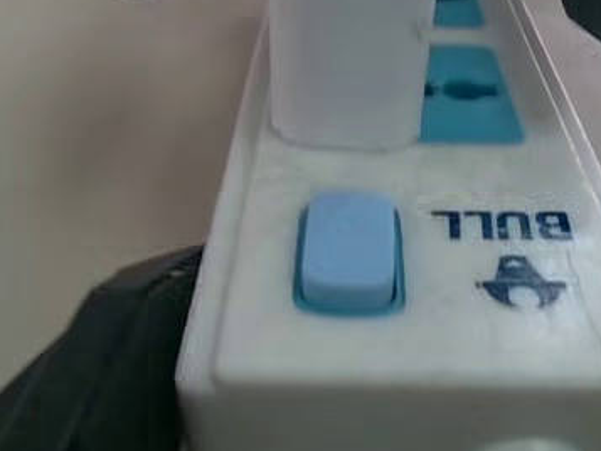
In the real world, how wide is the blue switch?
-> 0.013 metres
